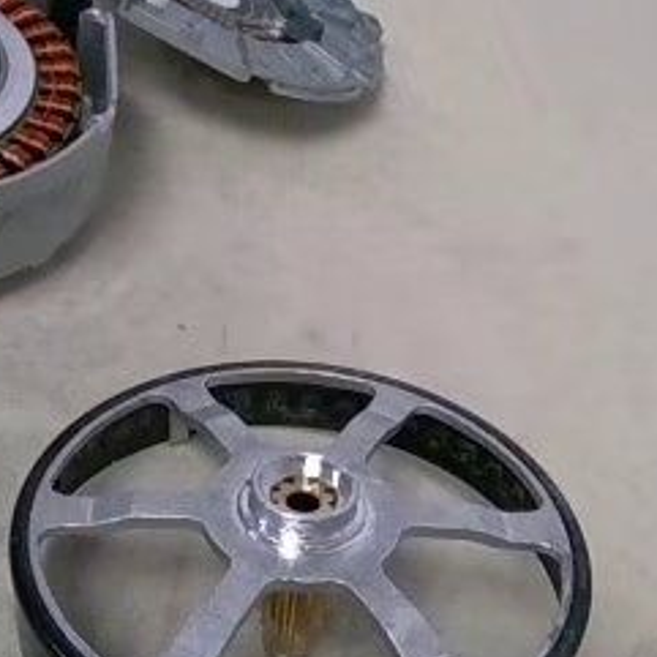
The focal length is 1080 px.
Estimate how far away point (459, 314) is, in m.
0.219
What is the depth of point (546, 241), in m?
0.239
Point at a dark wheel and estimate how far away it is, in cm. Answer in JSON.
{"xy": [303, 522], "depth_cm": 15.1}
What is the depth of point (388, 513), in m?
0.158
